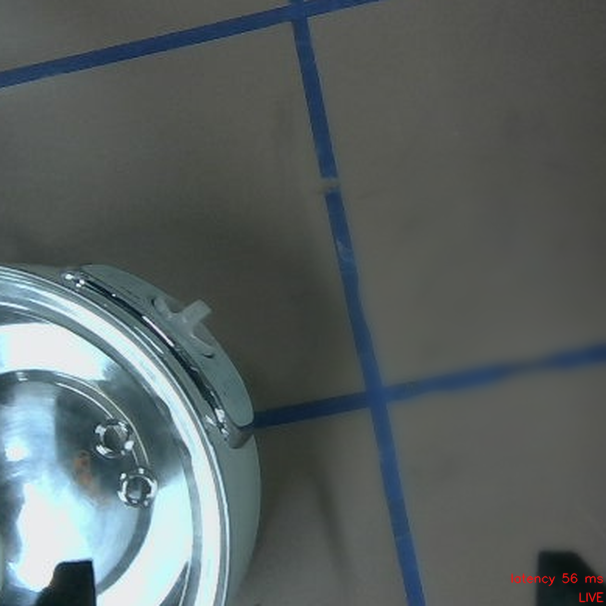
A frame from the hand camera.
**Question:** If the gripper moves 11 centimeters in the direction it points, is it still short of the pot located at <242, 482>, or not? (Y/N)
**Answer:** Y

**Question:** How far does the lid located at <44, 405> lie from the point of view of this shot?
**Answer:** About 39.9 centimeters

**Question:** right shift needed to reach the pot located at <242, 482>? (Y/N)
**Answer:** N

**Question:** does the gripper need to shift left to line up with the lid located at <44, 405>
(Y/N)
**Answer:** Y

